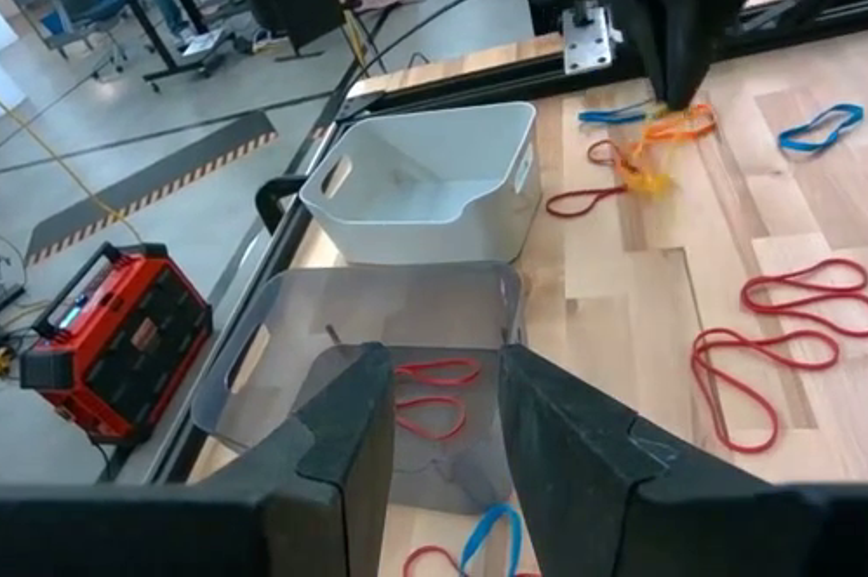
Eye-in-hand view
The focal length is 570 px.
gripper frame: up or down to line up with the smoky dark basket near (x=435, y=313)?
down

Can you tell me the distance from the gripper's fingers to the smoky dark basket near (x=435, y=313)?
11.9 inches

